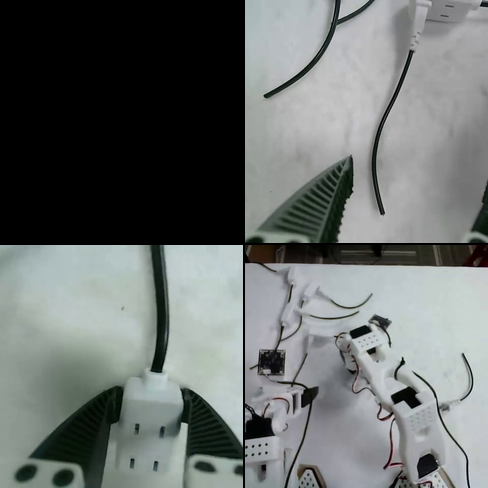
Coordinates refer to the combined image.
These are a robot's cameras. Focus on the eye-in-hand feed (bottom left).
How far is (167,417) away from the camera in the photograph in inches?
4.86

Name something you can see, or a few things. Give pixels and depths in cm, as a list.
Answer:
- white socket block (150, 427): 12.6 cm

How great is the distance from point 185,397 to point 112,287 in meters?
0.073

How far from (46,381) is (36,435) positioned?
4.5 cm

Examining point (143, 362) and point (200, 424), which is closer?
point (200, 424)

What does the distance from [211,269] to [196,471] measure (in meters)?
0.099

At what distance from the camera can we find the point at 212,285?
12.2cm

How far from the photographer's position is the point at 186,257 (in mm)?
118

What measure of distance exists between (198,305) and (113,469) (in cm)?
13.1

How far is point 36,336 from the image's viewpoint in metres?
0.144

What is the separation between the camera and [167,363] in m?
0.145

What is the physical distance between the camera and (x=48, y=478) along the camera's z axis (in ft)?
0.234

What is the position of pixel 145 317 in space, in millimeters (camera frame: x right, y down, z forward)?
(14, -29, 133)

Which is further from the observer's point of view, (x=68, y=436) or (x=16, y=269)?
(x=16, y=269)

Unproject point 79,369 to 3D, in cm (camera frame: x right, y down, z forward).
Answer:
(-2.7, 0.2, 15.1)

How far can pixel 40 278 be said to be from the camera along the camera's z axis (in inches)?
5.11

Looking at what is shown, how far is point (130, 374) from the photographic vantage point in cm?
14.9
